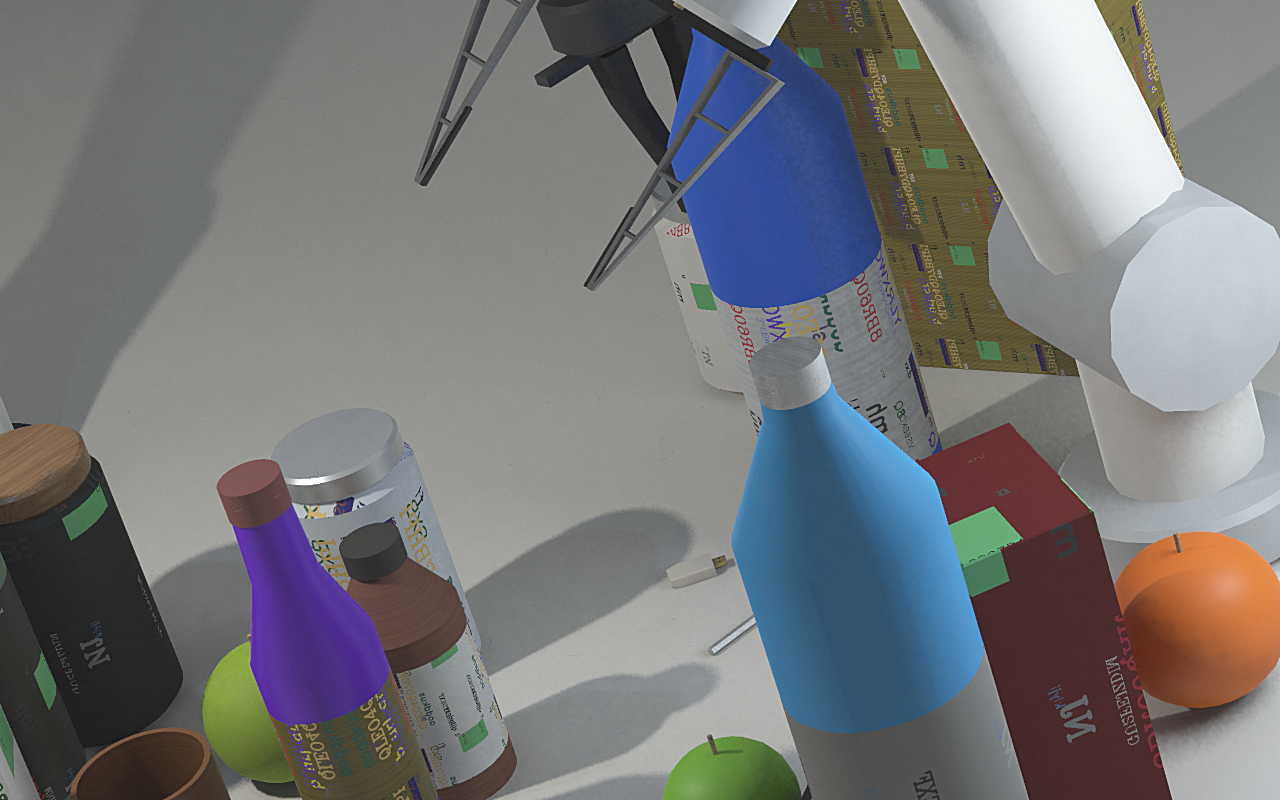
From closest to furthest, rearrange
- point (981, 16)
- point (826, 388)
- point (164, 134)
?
point (826, 388), point (981, 16), point (164, 134)

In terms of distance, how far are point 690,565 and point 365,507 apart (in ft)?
0.61

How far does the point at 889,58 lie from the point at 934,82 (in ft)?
0.09

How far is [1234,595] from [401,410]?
0.65 metres

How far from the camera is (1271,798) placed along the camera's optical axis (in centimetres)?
196.5

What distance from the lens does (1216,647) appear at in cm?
199.3

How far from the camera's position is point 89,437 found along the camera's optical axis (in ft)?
8.47

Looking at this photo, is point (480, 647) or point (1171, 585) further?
point (480, 647)

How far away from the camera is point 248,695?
7.101 ft

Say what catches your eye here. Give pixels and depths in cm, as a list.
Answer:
- plug (695, 570): 225.4 cm
- bottle (431, 664): 210.0 cm

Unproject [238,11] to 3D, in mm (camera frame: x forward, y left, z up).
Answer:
(3070, 278, 269)

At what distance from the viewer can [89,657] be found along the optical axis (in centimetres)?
225.1

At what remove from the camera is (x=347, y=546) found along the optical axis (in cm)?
209.9

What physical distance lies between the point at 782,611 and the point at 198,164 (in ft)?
3.77

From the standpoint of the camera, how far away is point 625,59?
86.97 inches

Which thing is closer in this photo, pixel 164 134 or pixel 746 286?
pixel 746 286

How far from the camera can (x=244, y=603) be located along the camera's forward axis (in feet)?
7.77

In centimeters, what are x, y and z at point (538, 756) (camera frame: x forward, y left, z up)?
(216.0, 5.0, -17.4)
